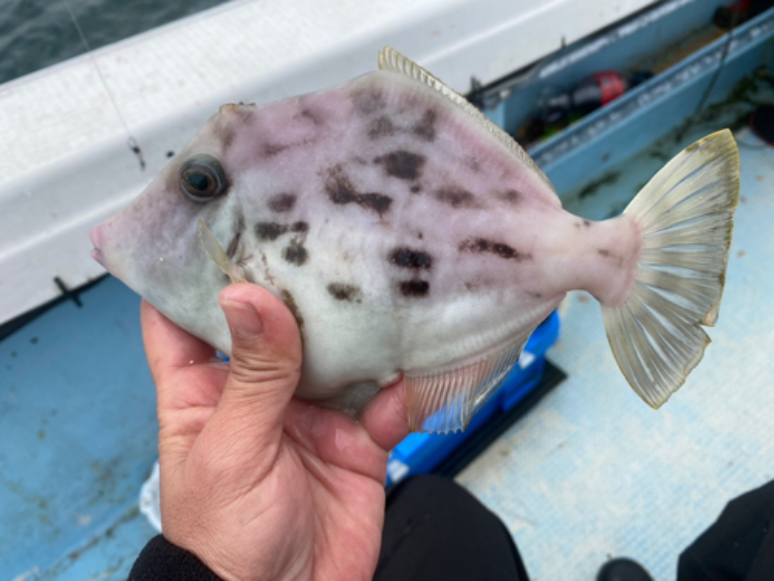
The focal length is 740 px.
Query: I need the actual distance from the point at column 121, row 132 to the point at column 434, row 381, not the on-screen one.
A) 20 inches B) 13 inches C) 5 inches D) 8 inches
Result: D)
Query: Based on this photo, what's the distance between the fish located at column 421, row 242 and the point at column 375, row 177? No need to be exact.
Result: 1 inch
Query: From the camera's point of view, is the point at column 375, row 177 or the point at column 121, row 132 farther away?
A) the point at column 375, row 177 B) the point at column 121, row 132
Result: B)
